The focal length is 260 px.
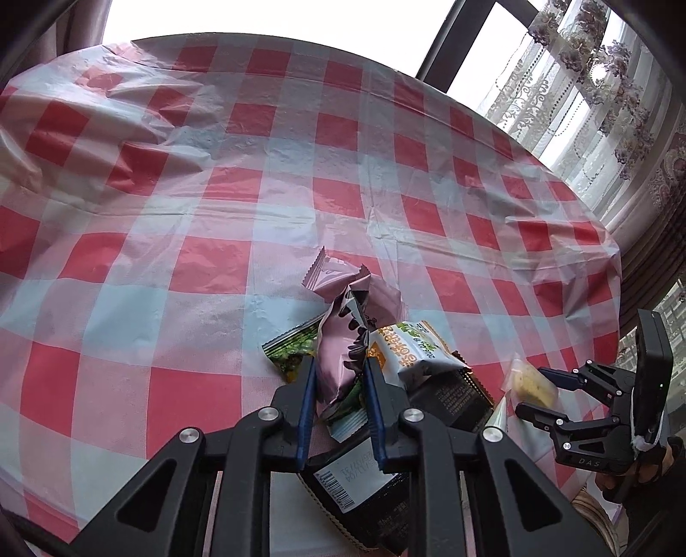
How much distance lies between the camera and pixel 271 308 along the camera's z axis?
17.2 centimetres

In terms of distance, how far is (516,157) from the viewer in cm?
39.6

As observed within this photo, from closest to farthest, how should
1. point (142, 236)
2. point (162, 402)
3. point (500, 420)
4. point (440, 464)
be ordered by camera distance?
point (440, 464) → point (162, 402) → point (500, 420) → point (142, 236)

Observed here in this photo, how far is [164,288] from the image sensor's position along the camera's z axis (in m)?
0.15

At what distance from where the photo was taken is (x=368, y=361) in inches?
4.41

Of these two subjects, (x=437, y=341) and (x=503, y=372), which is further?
(x=503, y=372)

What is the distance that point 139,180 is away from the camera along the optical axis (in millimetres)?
192

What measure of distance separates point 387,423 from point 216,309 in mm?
130

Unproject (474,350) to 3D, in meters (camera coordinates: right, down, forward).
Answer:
(0.123, 0.049, 0.212)

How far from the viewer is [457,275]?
26.8cm

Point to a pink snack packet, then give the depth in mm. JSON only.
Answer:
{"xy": [339, 355], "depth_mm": 110}

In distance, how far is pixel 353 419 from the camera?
12.7 centimetres

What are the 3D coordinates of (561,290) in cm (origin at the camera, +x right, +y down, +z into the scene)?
(35.3, -1.0, 30.6)

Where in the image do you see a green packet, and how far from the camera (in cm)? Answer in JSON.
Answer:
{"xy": [292, 351], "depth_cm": 14.8}

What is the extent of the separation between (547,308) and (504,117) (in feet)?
1.68

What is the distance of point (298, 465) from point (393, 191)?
31.0 centimetres

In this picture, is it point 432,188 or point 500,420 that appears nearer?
point 500,420

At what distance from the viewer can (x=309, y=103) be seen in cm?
28.2

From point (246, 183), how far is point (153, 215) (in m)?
0.10
